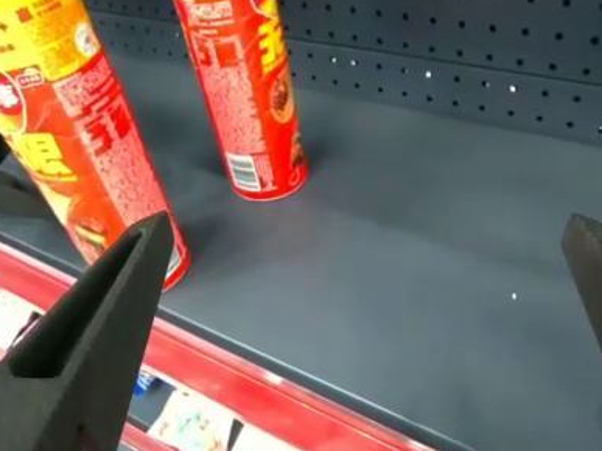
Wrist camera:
**Question:** depth from camera for the spot at (310, 122)
**Answer:** 48.3 cm

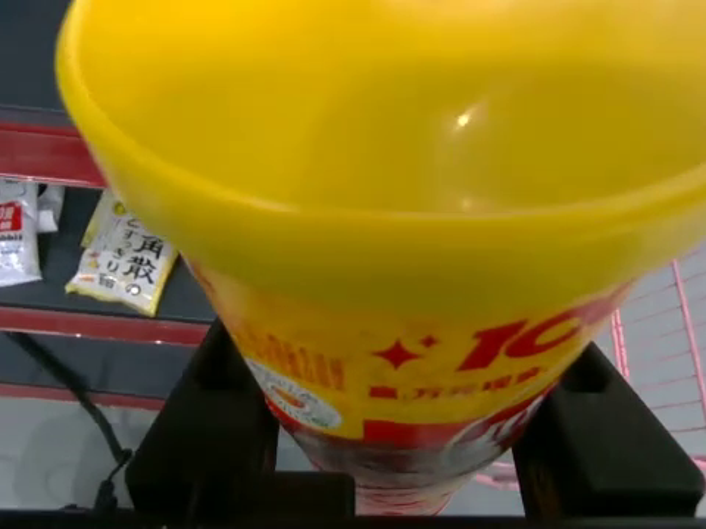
**Question:** depth from camera for the spot at (3, 37)
**Answer:** 32.0 cm

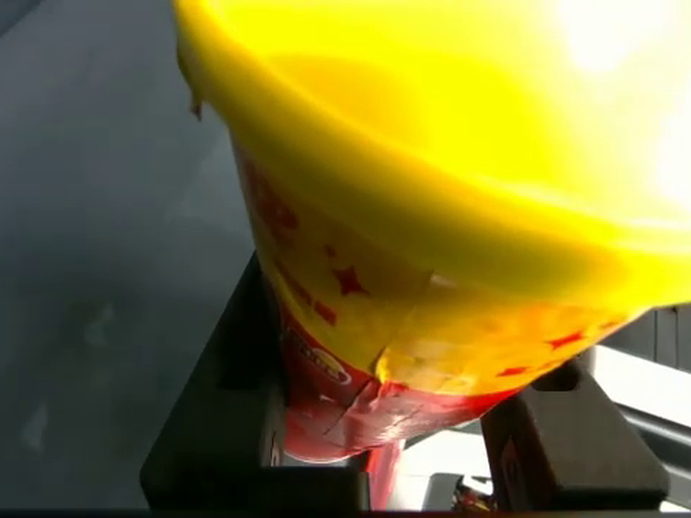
**Question:** depth from camera for the spot at (22, 91)
**Answer:** 27.4 cm

